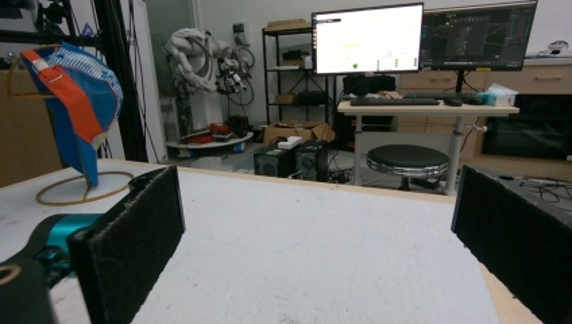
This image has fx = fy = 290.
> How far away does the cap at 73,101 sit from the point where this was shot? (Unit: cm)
44.7 centimeters
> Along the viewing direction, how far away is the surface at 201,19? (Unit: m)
3.633 meters
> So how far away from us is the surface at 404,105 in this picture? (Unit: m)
1.457 meters
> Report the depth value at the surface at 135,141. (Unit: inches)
57.9 inches
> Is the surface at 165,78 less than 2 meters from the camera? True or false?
False
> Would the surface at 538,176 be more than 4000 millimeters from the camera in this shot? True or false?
False
